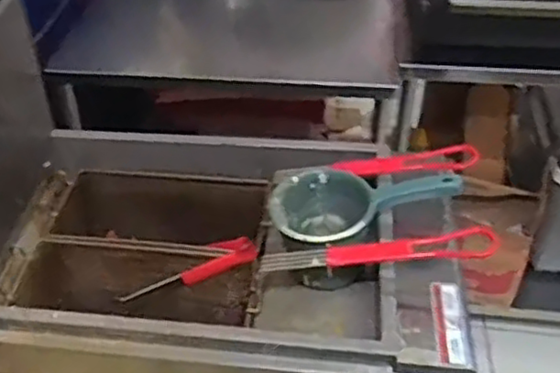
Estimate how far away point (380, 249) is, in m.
0.836
